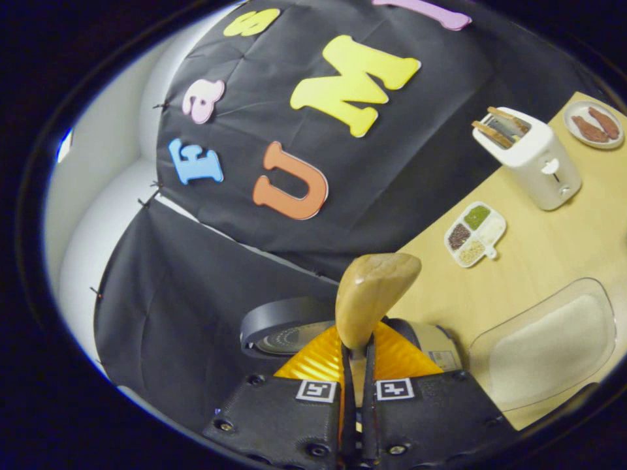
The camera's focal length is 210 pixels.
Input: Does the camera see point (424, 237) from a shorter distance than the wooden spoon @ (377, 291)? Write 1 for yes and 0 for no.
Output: 0
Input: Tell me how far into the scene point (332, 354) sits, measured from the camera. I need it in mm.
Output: 94
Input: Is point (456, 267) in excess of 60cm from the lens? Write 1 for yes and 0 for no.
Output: 0
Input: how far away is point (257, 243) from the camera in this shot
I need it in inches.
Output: 36.4
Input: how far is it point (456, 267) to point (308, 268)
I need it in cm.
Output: 65.0
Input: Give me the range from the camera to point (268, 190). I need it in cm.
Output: 79.3
